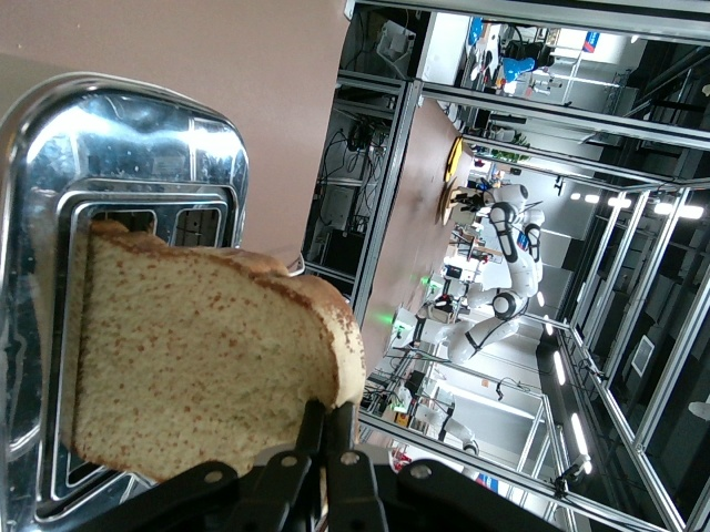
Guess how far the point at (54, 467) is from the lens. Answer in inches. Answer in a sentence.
The distance between the lens and the point at (54, 467) is 7.6 in.
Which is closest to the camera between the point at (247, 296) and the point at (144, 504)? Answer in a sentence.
Weighing the point at (247, 296) against the point at (144, 504) for camera distance, the nearer is the point at (144, 504).
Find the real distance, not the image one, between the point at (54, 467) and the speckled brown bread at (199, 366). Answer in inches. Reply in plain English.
Straight-line distance, the point at (54, 467) to the speckled brown bread at (199, 366): 3.9 in.
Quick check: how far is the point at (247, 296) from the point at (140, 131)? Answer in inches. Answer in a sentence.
From the point at (247, 296) to the point at (140, 131) it is 3.7 in.
